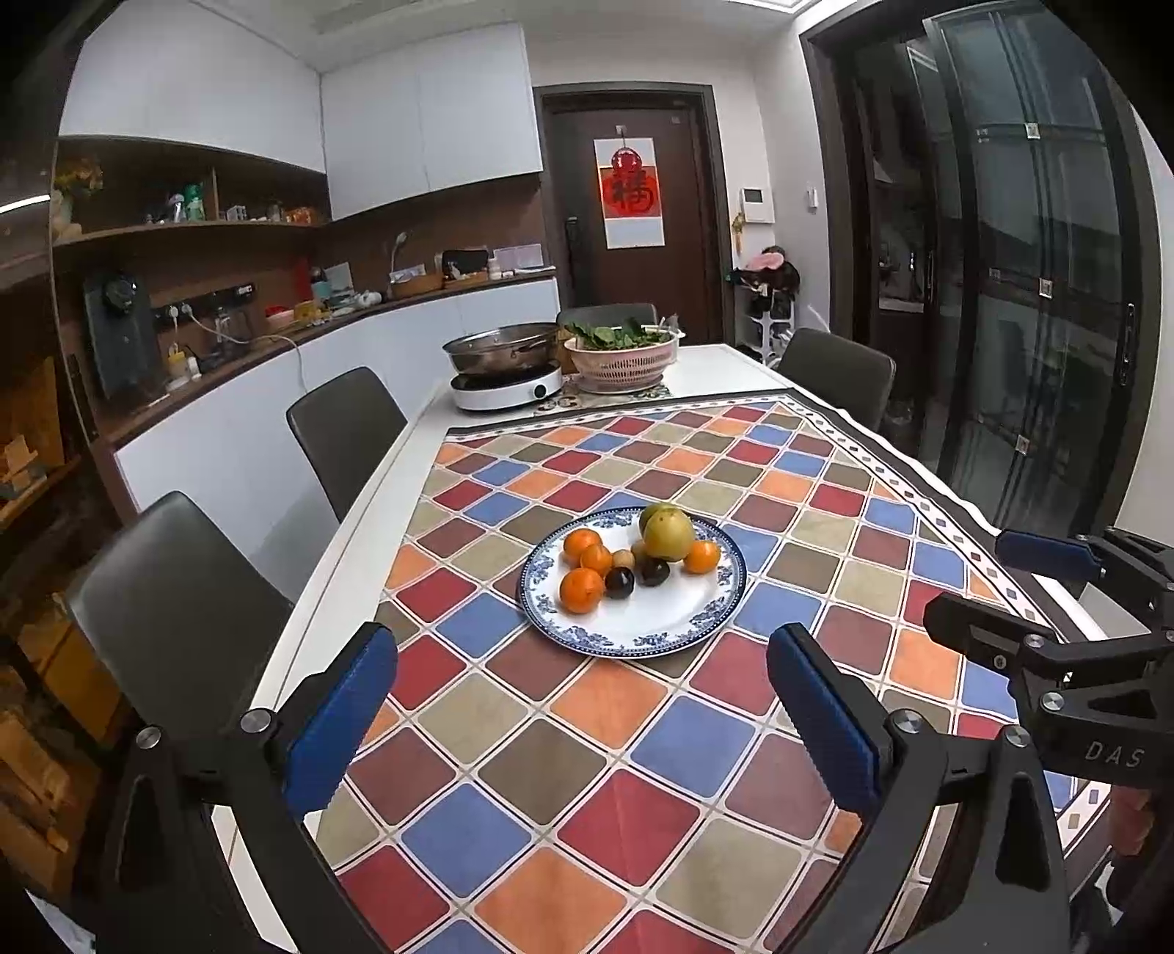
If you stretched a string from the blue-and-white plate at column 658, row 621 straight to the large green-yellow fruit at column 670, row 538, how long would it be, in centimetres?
7.6 centimetres

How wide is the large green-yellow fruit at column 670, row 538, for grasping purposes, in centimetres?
4.7 centimetres

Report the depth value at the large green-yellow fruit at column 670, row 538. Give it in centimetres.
40.3 centimetres

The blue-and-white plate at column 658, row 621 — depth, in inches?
15.1 inches

